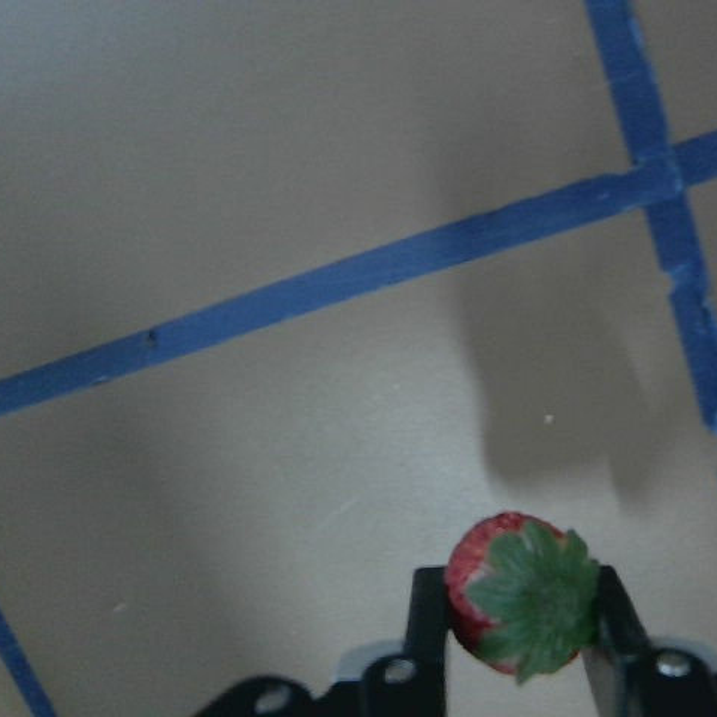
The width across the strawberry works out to 3 cm.
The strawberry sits 13 cm from the camera.
